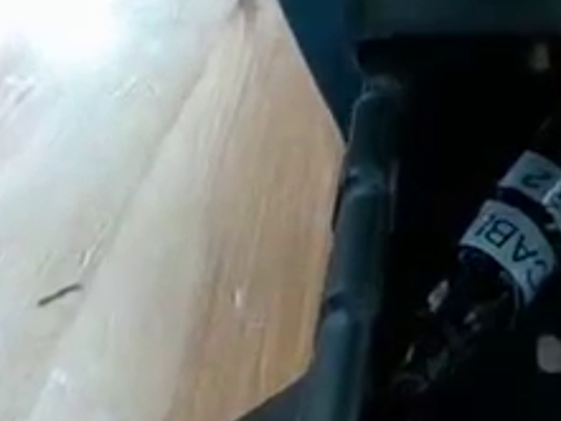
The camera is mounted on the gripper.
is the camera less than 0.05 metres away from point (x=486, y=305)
no

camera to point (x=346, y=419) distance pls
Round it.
7 centimetres

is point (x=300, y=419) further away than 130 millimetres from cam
no

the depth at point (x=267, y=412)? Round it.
9 centimetres

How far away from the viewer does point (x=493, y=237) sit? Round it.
11 centimetres

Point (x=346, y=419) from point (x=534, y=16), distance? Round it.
6 centimetres

